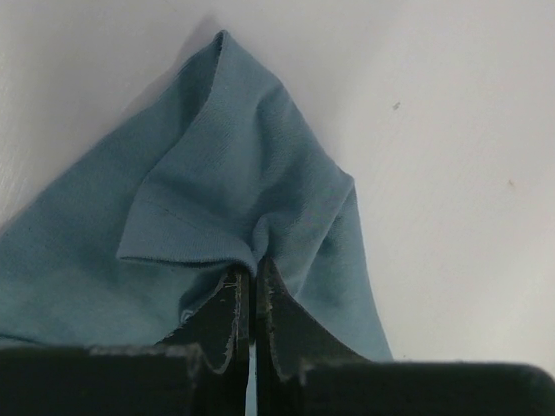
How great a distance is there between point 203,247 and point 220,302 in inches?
1.86

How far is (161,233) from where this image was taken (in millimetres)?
140

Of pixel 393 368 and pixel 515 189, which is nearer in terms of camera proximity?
pixel 393 368

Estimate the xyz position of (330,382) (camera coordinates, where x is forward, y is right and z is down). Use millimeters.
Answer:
(31, 4, 13)

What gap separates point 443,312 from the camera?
0.838ft

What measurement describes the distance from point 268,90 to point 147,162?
0.046 m

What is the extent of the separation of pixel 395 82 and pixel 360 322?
0.109 meters

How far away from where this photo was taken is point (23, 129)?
113 millimetres

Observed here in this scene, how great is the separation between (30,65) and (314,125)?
94mm

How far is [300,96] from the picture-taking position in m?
0.154

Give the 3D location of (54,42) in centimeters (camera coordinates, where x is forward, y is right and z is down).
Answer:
(11.0, -5.8, -4.3)

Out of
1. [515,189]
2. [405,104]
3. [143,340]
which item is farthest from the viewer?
[515,189]

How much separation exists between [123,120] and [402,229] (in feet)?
0.454

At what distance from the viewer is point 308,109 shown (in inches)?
6.20

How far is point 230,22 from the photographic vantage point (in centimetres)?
13.2

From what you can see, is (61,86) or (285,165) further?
(285,165)

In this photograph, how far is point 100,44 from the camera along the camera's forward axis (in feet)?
0.379

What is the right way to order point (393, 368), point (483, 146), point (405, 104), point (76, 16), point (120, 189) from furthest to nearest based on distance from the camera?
point (483, 146), point (405, 104), point (120, 189), point (76, 16), point (393, 368)

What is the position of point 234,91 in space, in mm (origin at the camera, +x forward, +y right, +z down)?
(137, -14, -37)

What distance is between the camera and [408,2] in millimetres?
163

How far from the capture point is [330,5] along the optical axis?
14.7 cm

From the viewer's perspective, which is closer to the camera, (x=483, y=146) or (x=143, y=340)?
(x=143, y=340)

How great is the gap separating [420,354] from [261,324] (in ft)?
0.666
